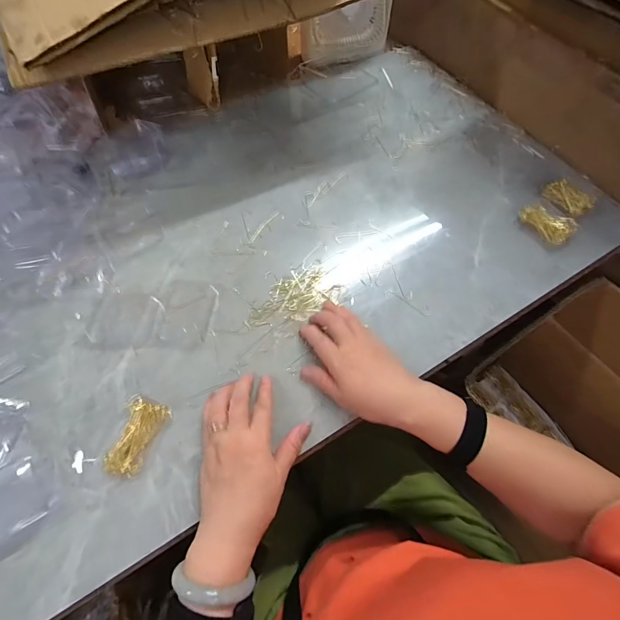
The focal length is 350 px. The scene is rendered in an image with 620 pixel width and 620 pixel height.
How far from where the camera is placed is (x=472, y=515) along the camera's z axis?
20.06 inches

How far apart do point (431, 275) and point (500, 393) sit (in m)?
0.568

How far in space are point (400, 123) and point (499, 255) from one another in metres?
0.319

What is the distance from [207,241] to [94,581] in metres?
0.379

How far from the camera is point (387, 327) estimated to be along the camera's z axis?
0.458 metres

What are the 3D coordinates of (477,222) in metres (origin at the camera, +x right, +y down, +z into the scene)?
(0.264, -0.139, 0.533)

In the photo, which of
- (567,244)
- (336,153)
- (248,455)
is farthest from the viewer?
(336,153)

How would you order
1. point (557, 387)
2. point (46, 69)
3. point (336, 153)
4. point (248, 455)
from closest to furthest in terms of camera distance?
point (248, 455) < point (46, 69) < point (336, 153) < point (557, 387)

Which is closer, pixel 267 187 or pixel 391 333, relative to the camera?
pixel 391 333

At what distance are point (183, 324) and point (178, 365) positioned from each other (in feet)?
0.167

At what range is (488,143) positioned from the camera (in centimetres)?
61.1

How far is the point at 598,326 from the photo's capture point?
25.46 inches

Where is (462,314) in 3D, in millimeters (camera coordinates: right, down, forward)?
(202, 3, 461)

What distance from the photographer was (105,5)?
0.359m

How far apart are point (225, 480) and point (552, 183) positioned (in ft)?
2.029

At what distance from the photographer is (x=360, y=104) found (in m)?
0.659

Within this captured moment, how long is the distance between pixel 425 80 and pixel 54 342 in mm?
814

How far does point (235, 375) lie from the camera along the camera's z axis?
0.426 m

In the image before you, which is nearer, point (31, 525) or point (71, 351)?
point (31, 525)

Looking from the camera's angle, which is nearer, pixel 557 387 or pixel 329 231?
pixel 329 231

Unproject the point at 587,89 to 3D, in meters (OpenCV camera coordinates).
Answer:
(0.445, -0.356, 0.517)

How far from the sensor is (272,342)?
44.5cm

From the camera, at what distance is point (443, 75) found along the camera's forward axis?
0.714 metres
